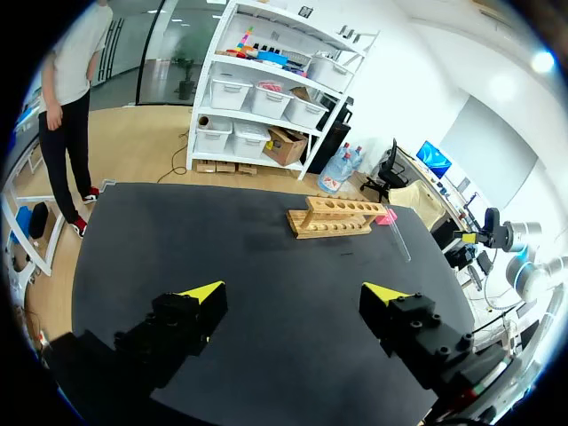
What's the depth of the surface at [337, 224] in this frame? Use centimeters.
About 44.2 cm
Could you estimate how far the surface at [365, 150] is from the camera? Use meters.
About 2.514 m
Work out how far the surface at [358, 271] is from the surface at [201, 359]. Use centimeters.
About 35.1 cm
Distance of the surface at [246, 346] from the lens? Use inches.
About 8.0 in
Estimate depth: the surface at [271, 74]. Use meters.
About 1.359 m
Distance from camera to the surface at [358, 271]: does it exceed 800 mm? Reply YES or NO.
NO
